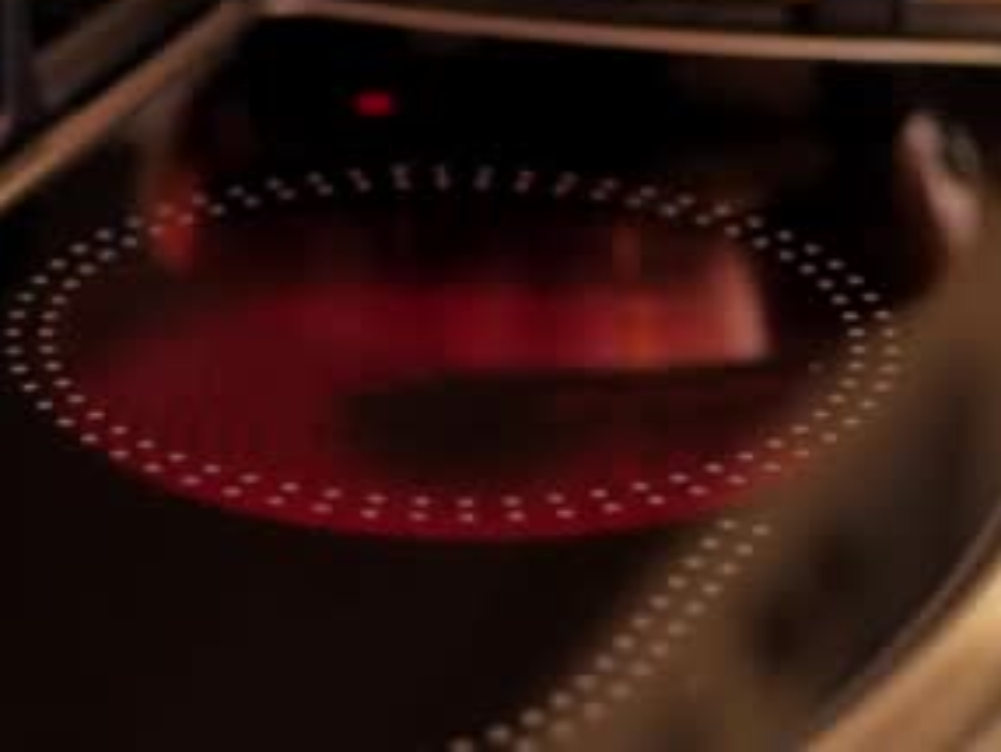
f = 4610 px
**Estimate the physical length of the glowing red heating element at (446, 372) from the picture. Reply in plain English.**
Approximately 0.137 metres.

